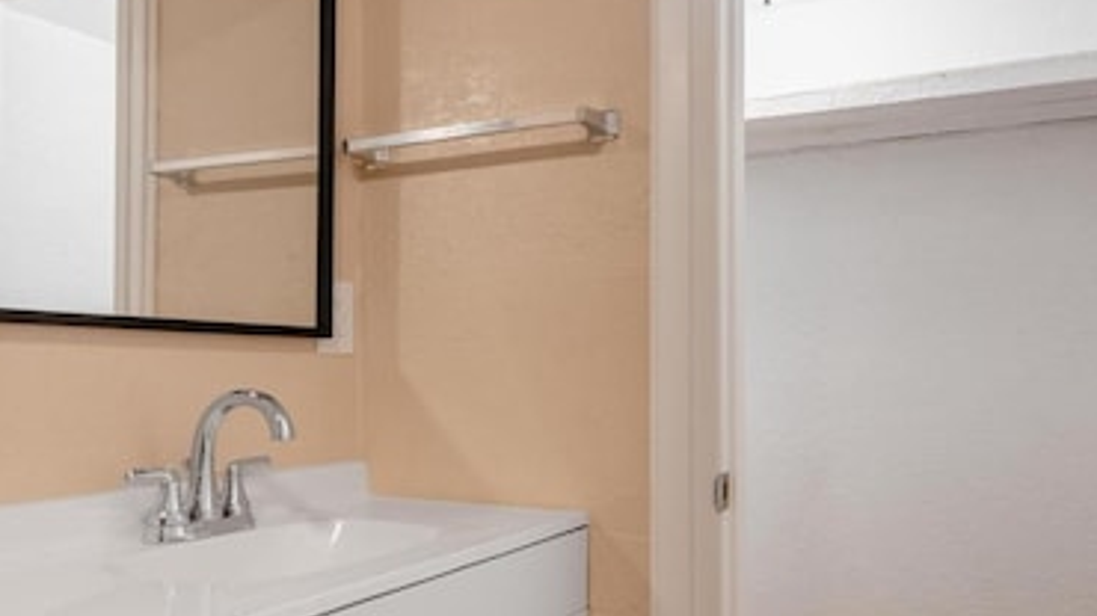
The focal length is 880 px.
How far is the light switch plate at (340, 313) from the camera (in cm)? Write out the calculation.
Edges: (337, 280), (336, 354)
Physical size ≈ 14.5 cm
Size in the image = √((337 − 336)² + (354 − 280)²) = 74 px
Depth = focal length × physical size ÷ size in the image = 880 × 14.5 ÷ 74 = 172.4 cm
